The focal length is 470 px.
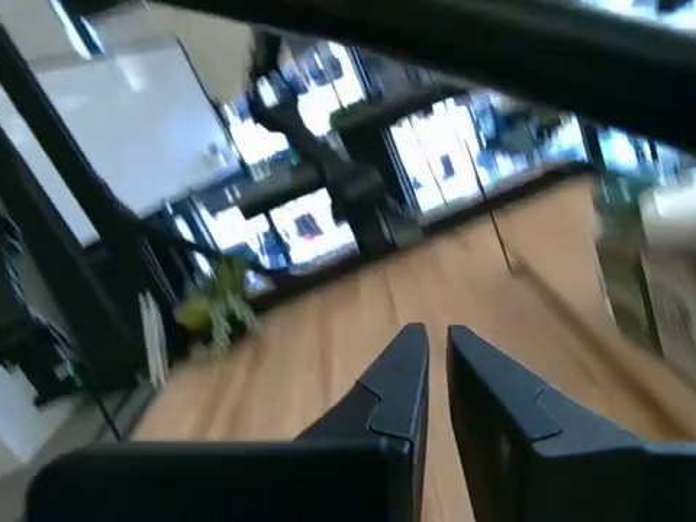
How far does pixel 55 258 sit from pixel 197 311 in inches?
98.24

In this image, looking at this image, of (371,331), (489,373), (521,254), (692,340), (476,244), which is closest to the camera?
(489,373)

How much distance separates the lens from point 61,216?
260.4 centimetres

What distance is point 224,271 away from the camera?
74.1 cm

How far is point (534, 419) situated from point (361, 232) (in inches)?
27.99

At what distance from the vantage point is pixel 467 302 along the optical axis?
1.748ft

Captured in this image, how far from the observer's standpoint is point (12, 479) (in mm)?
2525

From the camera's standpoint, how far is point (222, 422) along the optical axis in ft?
1.760

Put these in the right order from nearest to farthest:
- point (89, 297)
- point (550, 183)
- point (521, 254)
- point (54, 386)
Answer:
point (521, 254) → point (550, 183) → point (54, 386) → point (89, 297)

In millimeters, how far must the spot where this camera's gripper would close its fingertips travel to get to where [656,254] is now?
174

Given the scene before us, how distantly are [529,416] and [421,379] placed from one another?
1.9 cm

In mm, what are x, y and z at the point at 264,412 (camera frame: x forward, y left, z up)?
(515, 88, -164)

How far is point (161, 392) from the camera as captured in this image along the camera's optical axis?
69.4 cm

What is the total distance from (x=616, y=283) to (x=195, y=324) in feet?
1.945

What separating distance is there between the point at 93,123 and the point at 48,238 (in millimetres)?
788

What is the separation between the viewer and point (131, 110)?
3138 millimetres

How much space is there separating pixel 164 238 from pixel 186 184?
271.1 cm

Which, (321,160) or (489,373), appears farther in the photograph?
(321,160)

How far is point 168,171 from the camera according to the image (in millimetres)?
3249

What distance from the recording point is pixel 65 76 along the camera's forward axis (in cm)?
294.6

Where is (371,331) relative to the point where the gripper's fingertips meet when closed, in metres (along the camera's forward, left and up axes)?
(0.468, -0.010, -0.067)

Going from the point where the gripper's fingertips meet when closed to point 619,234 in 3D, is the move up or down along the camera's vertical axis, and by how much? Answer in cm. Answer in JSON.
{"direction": "up", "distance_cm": 3.4}

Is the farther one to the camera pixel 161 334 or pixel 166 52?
pixel 166 52

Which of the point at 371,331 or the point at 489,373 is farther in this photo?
the point at 371,331

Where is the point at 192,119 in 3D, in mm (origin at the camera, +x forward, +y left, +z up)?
(3321, 1053, 966)

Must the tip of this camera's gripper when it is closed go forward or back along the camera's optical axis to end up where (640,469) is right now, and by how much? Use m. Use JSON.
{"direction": "back", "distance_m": 0.074}

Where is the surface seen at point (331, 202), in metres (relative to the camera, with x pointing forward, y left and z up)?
(0.750, 0.024, 0.093)
